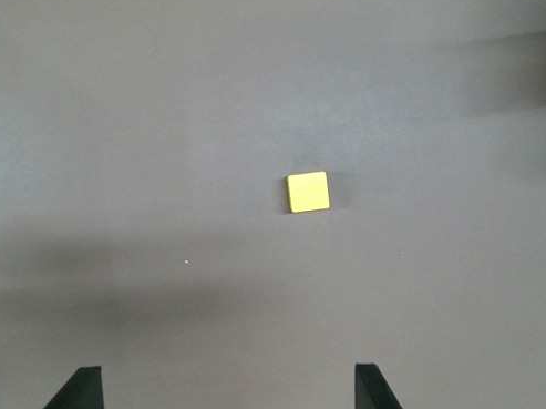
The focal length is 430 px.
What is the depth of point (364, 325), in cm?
62.4
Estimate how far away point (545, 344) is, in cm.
61.9
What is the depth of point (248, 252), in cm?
61.9
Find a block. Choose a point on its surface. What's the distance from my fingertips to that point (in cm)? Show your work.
Where the fingertips would meet: at (229, 372), depth ≈ 16.4 cm
Block: at (307, 190), depth ≈ 57.4 cm
Ahead = object depth - fingertip depth = 57.4 - 16.4 = 41.0 cm
Right of the fingertips ≈ 7.7 cm
Down from the fingertips ≈ -9.5 cm
Total distance = √(ahead² + right² + down²) = √(41.0² + 7.7² + (-9.5)²) = 42.8 cm
